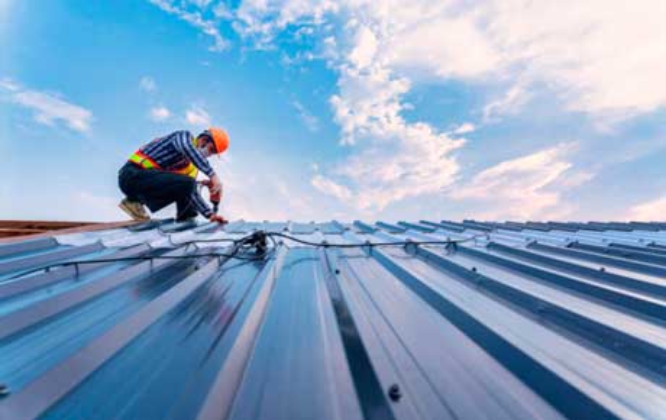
Query: how long is the striped shirt
Use m. Format: JSON
Result: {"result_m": 0.86}
Query: will need to grip the dark work pants, how wide is it
Use m. Format: JSON
Result: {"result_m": 0.39}
